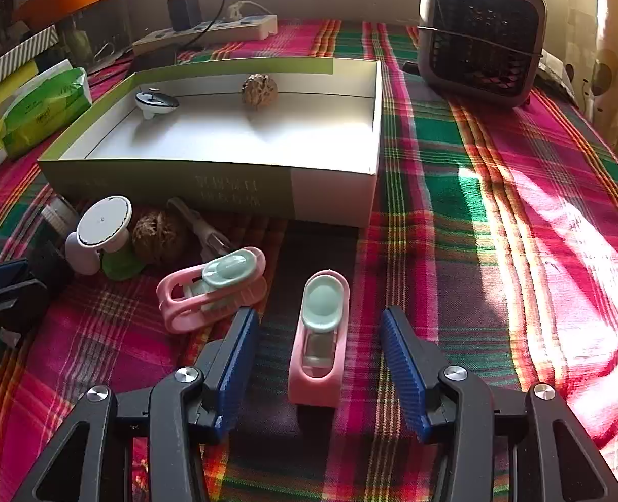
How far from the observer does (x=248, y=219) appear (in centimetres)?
16.3

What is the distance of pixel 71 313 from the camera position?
131 millimetres

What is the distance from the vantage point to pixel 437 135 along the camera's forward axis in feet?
0.68

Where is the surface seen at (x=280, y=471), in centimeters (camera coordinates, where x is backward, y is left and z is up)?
(-9.3, 1.1, -8.1)

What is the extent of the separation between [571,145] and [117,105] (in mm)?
438

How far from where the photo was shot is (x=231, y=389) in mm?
79

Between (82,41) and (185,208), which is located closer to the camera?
(185,208)

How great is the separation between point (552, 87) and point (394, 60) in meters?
0.23

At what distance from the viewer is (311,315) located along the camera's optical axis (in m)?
0.11

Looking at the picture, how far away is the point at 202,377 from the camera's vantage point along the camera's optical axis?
77 millimetres

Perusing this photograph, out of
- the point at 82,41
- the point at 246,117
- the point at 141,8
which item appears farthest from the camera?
the point at 141,8

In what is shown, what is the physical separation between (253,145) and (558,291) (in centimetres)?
20.8

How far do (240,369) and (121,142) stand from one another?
231mm

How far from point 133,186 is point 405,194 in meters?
0.16

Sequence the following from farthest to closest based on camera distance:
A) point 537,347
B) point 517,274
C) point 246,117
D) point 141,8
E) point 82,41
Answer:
point 141,8, point 82,41, point 246,117, point 517,274, point 537,347

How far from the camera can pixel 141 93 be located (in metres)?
0.23

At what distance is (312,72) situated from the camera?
22.5 centimetres

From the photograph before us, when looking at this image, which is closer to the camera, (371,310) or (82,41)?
(371,310)

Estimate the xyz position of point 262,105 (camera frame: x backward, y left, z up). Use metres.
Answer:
(-0.233, 0.038, 0.118)

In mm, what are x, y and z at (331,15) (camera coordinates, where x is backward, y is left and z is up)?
(-458, -39, 435)

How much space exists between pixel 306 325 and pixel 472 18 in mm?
270

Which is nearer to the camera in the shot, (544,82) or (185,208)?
(185,208)

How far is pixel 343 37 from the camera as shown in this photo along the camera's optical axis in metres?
0.37
